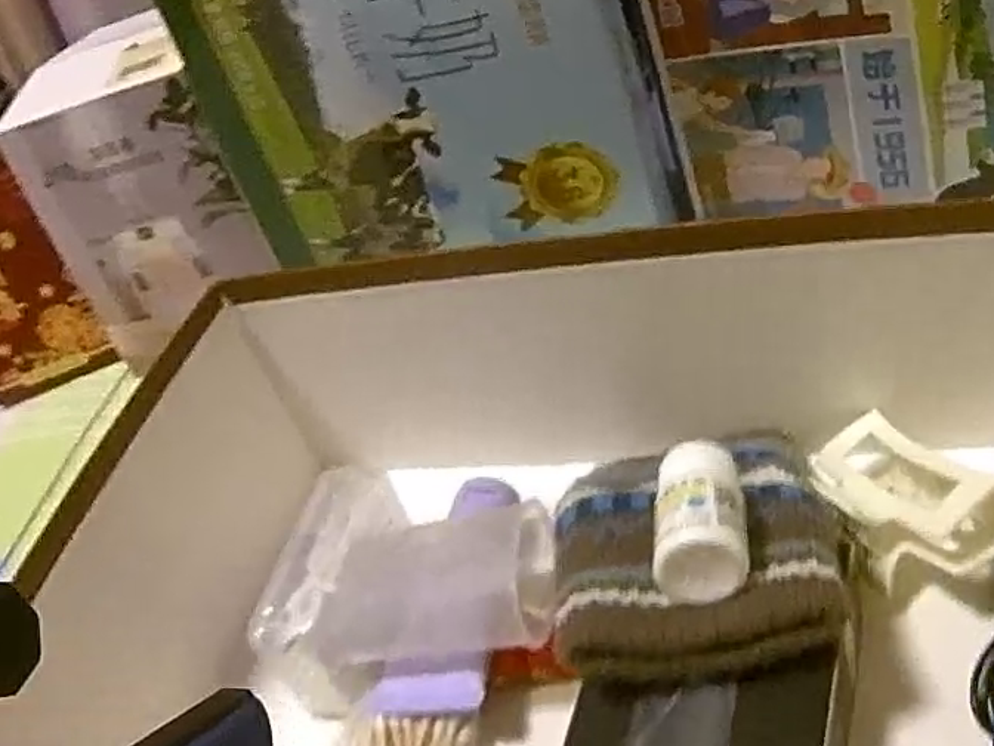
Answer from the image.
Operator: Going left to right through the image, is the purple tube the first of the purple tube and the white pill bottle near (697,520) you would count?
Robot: yes
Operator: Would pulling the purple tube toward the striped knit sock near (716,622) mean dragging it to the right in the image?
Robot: yes
